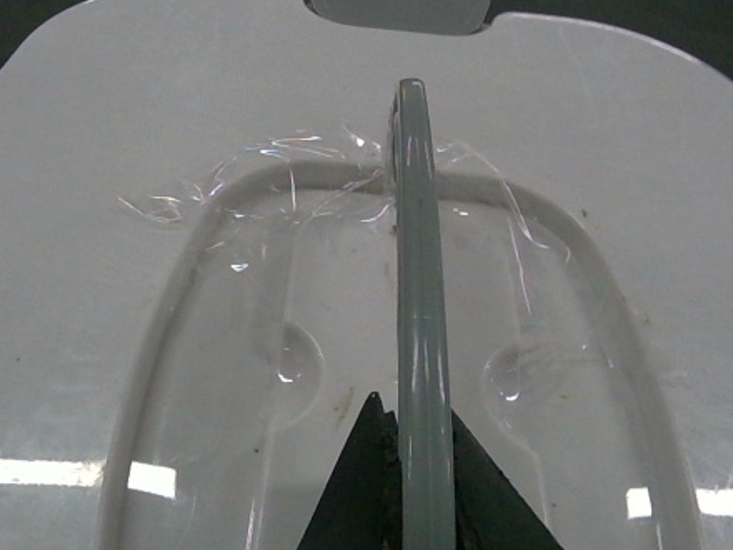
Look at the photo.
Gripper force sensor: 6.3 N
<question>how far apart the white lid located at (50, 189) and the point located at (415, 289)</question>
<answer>Around 0.106 meters.</answer>
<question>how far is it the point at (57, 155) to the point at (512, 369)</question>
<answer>Around 0.117 meters.</answer>
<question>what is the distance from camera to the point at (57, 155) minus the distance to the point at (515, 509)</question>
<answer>Around 0.088 meters.</answer>
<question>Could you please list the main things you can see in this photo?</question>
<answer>Pale plastic surface, grey-green bar, clear film, dark pointed jaws, grey tab</answer>
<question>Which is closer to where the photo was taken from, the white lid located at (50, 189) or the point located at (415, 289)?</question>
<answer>The point located at (415, 289).</answer>
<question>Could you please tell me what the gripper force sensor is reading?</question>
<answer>6.3 N</answer>
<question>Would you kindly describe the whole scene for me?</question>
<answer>The camera looks onto a pale, glossy plastic surface with an arched groove moulded into it. A grey-green bar runs up the middle between dark pointed shapes at the bottom edge, and crinkled clear film lies around its upper part. A grey tab sits at the top edge, with dark areas in the upper corners.</answer>
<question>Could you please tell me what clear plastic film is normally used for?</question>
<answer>It is normally used to wrap, seal or protect things.</answer>
